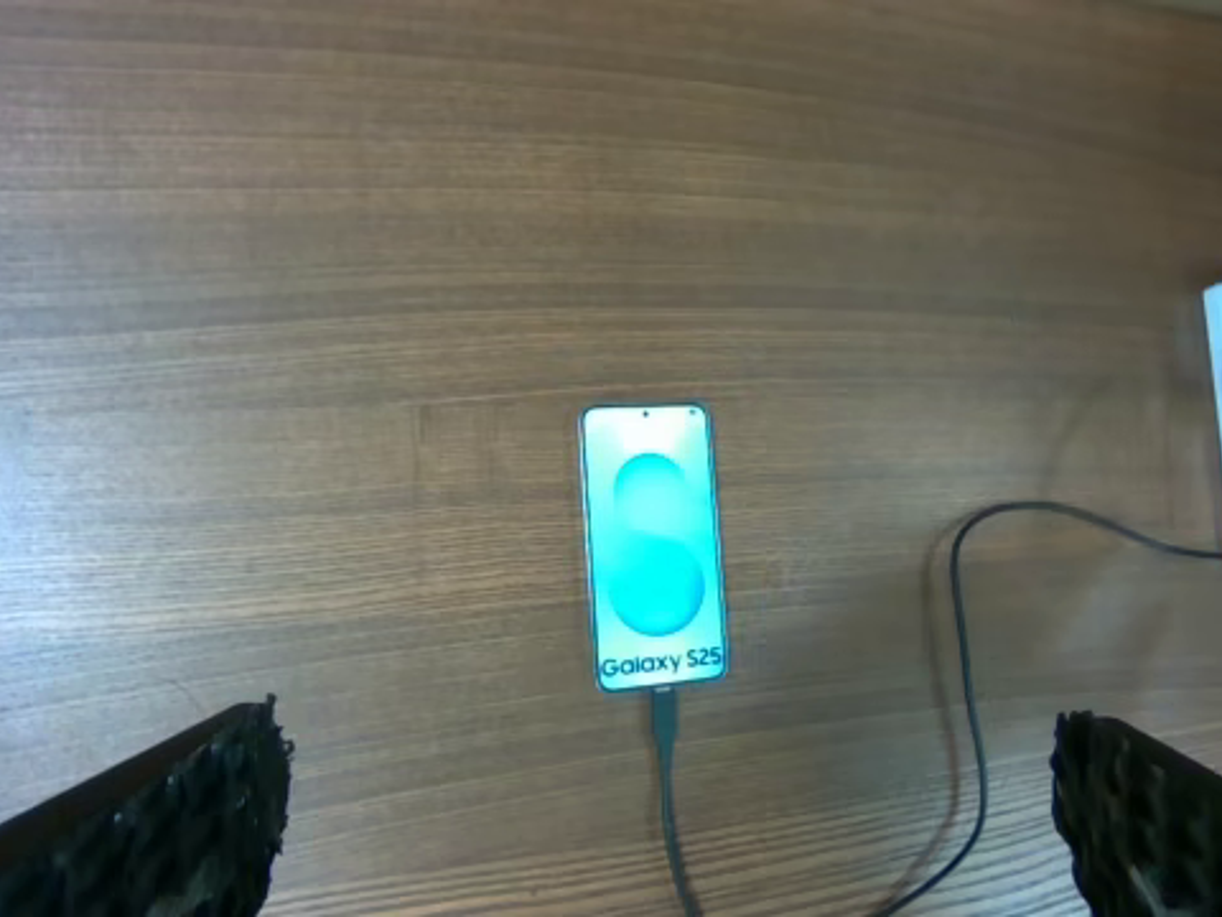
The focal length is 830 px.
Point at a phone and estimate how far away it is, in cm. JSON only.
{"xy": [647, 441], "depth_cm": 43.6}
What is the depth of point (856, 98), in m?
0.513
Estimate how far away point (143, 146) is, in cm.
38.8
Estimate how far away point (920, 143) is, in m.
0.523
